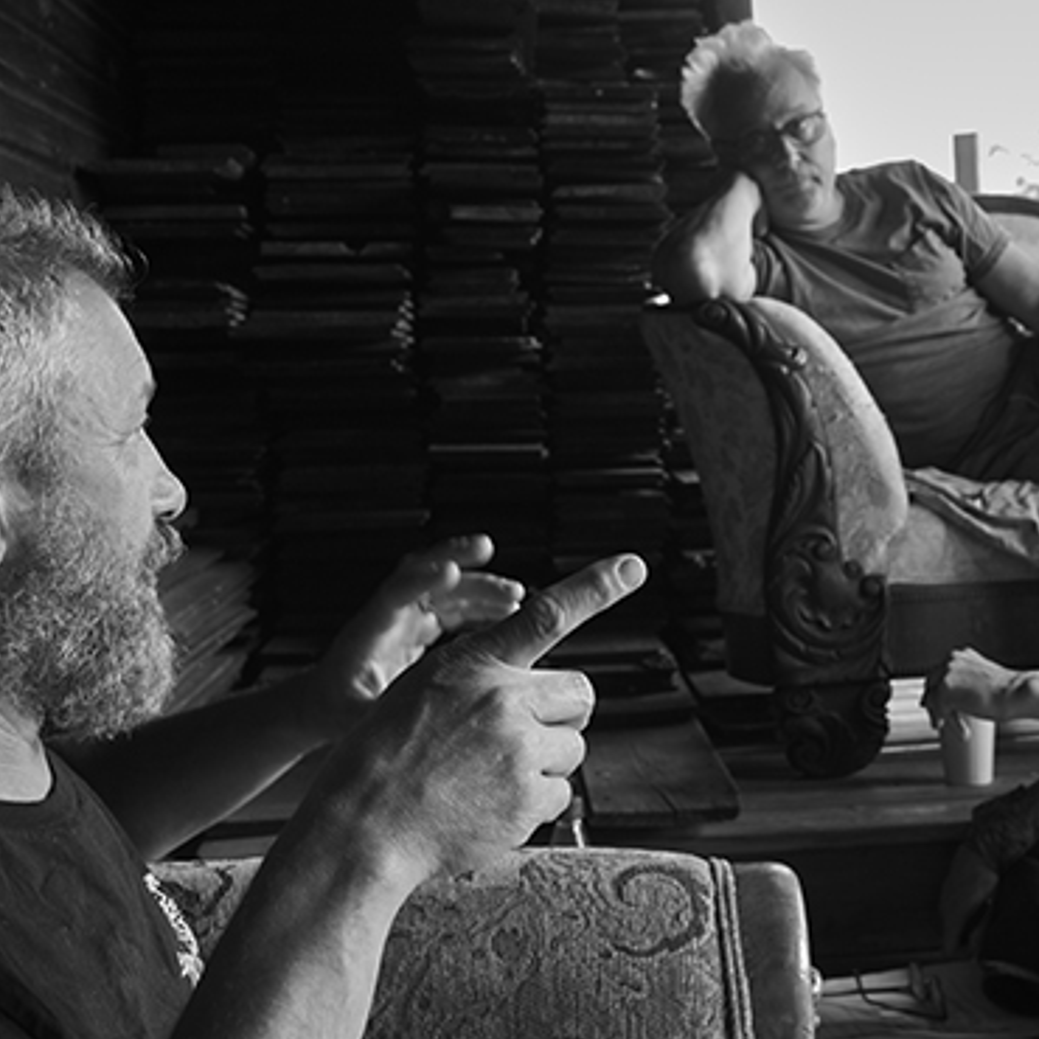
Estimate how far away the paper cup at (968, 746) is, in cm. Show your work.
Edges: (966, 714), (966, 788)
Actual size ≈ 13.9 cm
Size in the image = 788 - 714 = 74 px
Focal length ≈ 1800 px
Distance = focal length * actual size / size in the image = 1800 * 13.9 / 74 = 338.1 cm
